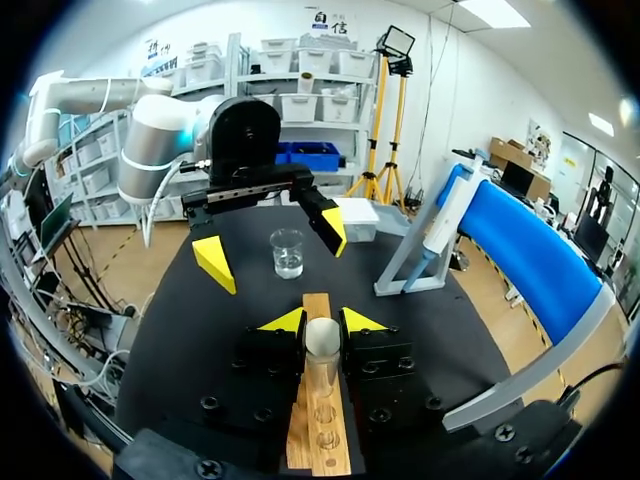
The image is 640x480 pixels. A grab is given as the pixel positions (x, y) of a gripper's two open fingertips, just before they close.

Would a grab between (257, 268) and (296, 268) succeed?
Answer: No

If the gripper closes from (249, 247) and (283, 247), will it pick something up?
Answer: No

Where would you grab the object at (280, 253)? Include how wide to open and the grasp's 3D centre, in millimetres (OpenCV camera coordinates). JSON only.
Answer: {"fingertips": [[266, 252], [309, 249]], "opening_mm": 85, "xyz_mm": [-73, 33, 416]}

